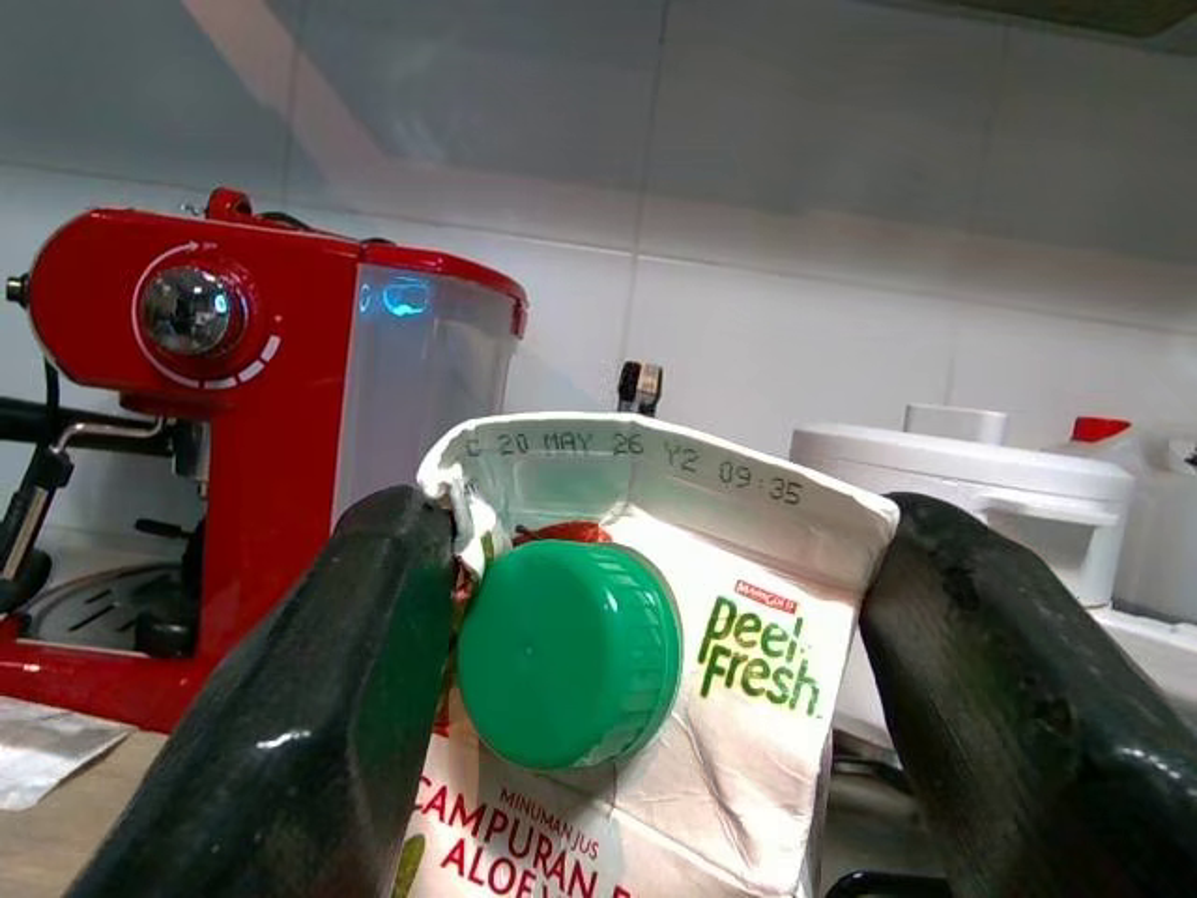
How wide should I open the fingers to get around the green cap? (in m) Roughly is fine.
My estimate is 0.03m.
What depth does the camera see the red coffee machine at? (in m) Roughly is fine.
0.39m or so.
How much distance separates the camera from the green cap? (in m) Roughly is fine.
The depth is 0.08m.
dist the green cap seen at (571, 631) to the red coffee machine seen at (296, 360)? (in m) Roughly is fine.
Roughly 0.35m in a straight line.
